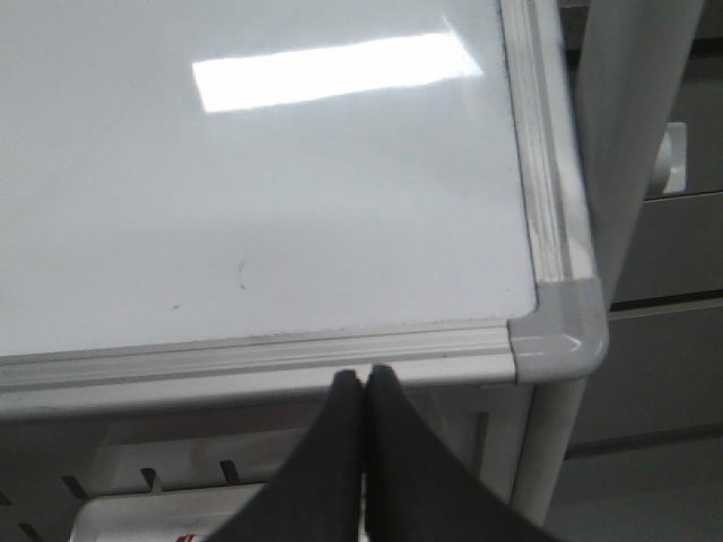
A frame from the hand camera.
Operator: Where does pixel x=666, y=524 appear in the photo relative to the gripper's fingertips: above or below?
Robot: Pixel x=666, y=524 appears below the gripper's fingertips in the photo.
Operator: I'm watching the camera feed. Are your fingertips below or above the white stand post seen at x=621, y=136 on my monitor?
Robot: The fingertips appear below the white stand post seen at x=621, y=136 in the photo.
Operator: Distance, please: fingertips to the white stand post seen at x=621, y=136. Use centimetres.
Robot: I'd put it at 11.4 centimetres.
